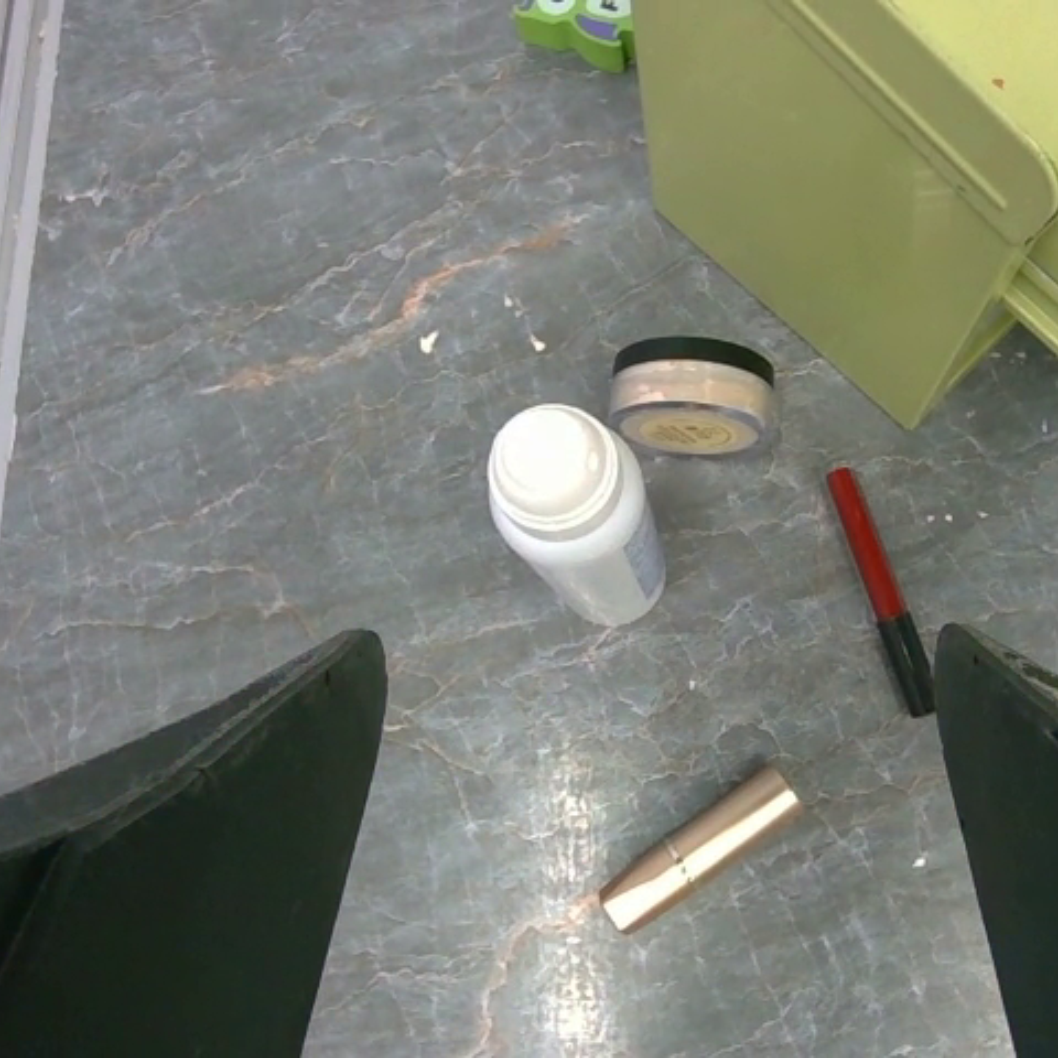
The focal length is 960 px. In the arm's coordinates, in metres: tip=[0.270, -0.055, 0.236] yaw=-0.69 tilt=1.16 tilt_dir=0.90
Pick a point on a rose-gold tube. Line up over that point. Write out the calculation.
Rose-gold tube: at (702, 847)
Where the gripper would land: (694, 739)
Gap right in the picture ≈ 0.002 m
Gap up in the picture ≈ -0.039 m
Picture right, in the arm's axes = (cos(yaw), sin(yaw)) = (cos(-0.69), sin(-0.69)) = (0.771, -0.637)
Picture up, in the arm's axes = (-sin(yaw), cos(yaw)) = (0.637, 0.771)
Move = gap right × picture right + gap up × picture up = 0.002 × (0.771, -0.637) + (-0.039) × (0.637, 0.771) = (-0.023, -0.031) m
New position = tip + move = (0.270, -0.055) + (-0.023, -0.031) = (0.247, -0.086) m
Distance to move = √((-0.023)² + (-0.031)²) = 0.039 m
Lined up before moving (within 0.02 m)? 0.039 ≥ 0.02, so no
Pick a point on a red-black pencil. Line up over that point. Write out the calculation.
Red-black pencil: at (880, 587)
Where the gripper would land: (694, 739)
Gap right in the picture ≈ 0.072 m
Gap up in the picture ≈ 0.056 m
Picture right, in the arm's axes = (cos(yaw), sin(yaw)) = (cos(-0.69), sin(-0.69)) = (0.771, -0.637)
Picture up, in the arm's axes = (-sin(yaw), cos(yaw)) = (0.637, 0.771)
Move = gap right × picture right + gap up × picture up = 0.072 × (0.771, -0.637) + 0.056 × (0.637, 0.771) = (0.091, -0.003) m
New position = tip + move = (0.270, -0.055) + (0.091, -0.003) = (0.361, -0.058) m
Distance to move = √(0.091² + (-0.003)²) = 0.091 m
Lined up before moving (within 0.02 m)? 0.091 ≥ 0.02, so no
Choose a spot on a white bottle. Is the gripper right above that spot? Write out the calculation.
White bottle: at (578, 514)
Where the gripper would land: (694, 739)
Gap right in the picture ≈ -0.025 m
Gap up in the picture ≈ 0.048 m
Picture right, in the arm's axes = (cos(yaw), sin(yaw)) = (cos(-0.69), sin(-0.69)) = (0.771, -0.637)
Picture up, in the arm's axes = (-sin(yaw), cos(yaw)) = (0.637, 0.771)
Move = gap right × picture right + gap up × picture up = -0.025 × (0.771, -0.637) + 0.048 × (0.637, 0.771) = (0.011, 0.053) m
New position = tip + move = (0.270, -0.055) + (0.011, 0.053) = (0.281, -0.002) m
Distance to move = √(0.011² + 0.053²) = 0.054 m
Lined up (within 0.02 m)? 0.054 ≥ 0.02, so no
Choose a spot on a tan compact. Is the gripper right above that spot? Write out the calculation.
Tan compact: at (695, 397)
Where the gripper would land: (694, 739)
Gap right in the picture ≈ 0.004 m
Gap up in the picture ≈ 0.113 m
Picture right, in the arm's axes = (cos(yaw), sin(yaw)) = (cos(-0.69), sin(-0.69)) = (0.771, -0.637)
Picture up, in the arm's axes = (-sin(yaw), cos(yaw)) = (0.637, 0.771)
Move = gap right × picture right + gap up × picture up = 0.004 × (0.771, -0.637) + 0.113 × (0.637, 0.771) = (0.075, 0.085) m
New position = tip + move = (0.270, -0.055) + (0.075, 0.085) = (0.345, 0.030) m
Distance to move = √(0.075² + 0.085²) = 0.113 m
Lined up (within 0.02 m)? 0.113 ≥ 0.02, so no
